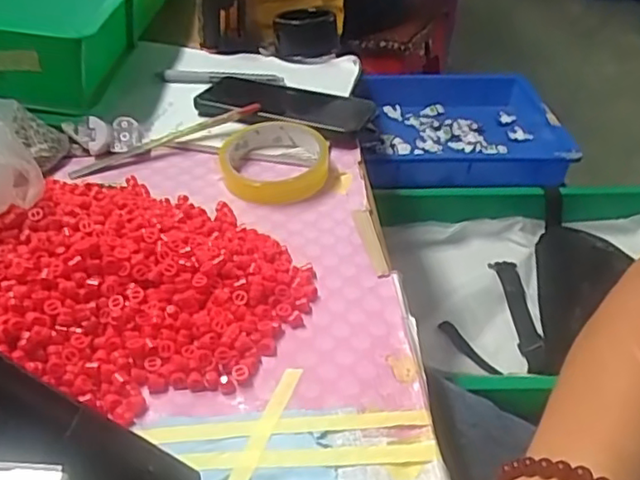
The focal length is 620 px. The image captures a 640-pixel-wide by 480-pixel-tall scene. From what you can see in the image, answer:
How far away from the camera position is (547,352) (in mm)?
759

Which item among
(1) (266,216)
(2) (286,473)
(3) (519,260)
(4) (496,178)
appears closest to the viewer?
(2) (286,473)

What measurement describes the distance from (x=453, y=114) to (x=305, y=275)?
114.9cm

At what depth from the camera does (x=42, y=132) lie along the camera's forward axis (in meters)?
0.56

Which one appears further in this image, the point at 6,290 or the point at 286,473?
the point at 6,290

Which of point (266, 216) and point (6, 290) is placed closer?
point (6, 290)

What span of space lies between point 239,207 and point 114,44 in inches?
14.99

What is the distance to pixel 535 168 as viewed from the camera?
1214 millimetres

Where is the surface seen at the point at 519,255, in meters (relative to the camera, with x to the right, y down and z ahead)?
(0.306, 0.024, 0.961)

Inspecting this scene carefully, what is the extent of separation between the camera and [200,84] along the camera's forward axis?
70.0 centimetres

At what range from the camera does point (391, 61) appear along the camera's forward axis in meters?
1.58

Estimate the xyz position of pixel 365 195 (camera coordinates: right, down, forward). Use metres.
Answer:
(0.037, -0.036, 0.508)

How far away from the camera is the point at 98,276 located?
39.8 cm

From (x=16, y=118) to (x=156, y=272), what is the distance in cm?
26.4

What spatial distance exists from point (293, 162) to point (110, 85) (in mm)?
244

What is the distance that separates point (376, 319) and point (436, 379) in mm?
87

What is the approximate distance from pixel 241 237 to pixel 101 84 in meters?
0.32

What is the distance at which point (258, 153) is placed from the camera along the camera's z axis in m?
0.57

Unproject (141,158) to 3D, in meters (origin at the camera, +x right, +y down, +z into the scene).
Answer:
(-0.166, -0.075, 0.572)

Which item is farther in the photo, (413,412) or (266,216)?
(266,216)

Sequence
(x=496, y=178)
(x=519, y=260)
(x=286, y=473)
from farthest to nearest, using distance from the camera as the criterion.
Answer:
(x=496, y=178), (x=519, y=260), (x=286, y=473)

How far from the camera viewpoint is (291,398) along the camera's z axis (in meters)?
0.35

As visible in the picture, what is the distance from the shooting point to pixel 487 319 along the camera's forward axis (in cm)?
82.9
